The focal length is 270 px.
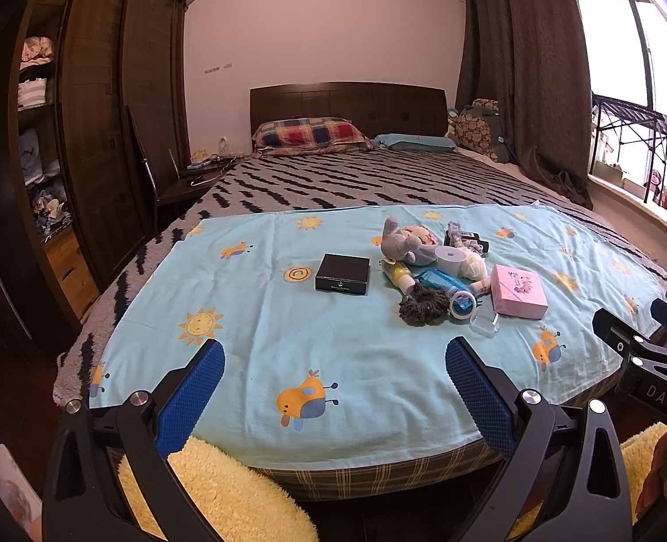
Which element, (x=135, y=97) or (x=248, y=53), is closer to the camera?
(x=135, y=97)

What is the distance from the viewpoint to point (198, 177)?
55.50 inches

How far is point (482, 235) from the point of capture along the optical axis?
20.04 inches

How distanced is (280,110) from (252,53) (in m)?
0.541

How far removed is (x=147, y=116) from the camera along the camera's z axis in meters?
1.139

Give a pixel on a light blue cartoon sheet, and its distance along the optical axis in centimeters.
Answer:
[292,333], 31.0 centimeters

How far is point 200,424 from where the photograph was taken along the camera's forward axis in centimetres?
21.3

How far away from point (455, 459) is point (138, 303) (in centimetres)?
47.9

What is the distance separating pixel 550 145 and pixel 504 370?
1401 mm

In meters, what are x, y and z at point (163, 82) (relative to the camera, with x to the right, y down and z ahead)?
(-1.181, -1.285, 1.264)

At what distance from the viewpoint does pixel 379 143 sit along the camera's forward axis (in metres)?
1.635

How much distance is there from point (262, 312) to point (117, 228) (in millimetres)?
1273

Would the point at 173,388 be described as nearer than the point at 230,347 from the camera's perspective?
Yes

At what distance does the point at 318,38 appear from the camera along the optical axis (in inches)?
56.58

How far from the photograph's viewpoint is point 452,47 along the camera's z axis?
4.806ft

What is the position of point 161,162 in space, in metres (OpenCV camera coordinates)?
(-1.041, -0.644, 1.311)

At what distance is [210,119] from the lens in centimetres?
167.3

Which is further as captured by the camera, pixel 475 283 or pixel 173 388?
pixel 475 283
